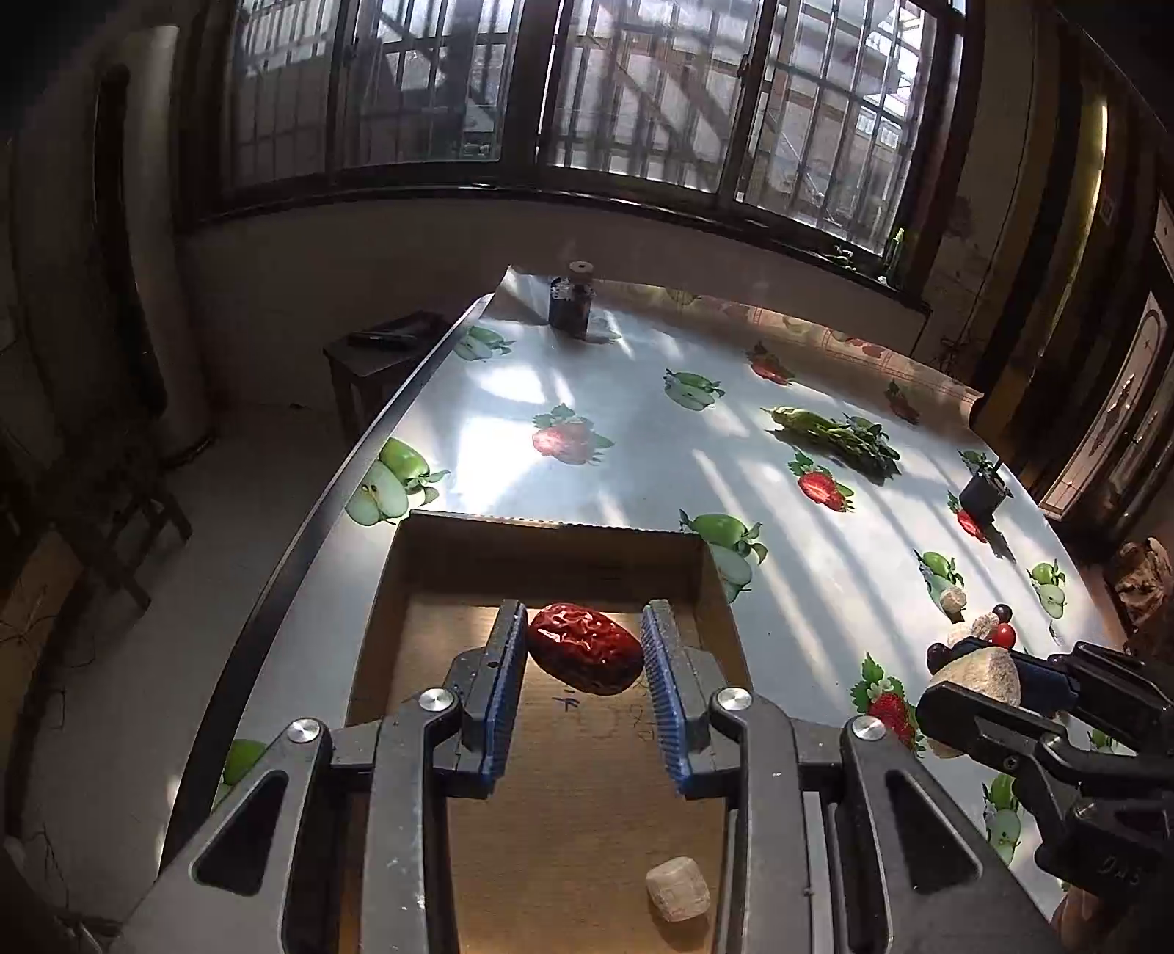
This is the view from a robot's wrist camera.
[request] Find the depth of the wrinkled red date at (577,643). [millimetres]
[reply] about 112 mm
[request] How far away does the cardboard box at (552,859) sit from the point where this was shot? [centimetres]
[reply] about 16.7 cm
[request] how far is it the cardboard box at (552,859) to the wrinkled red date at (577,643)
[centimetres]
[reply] about 15.1 cm
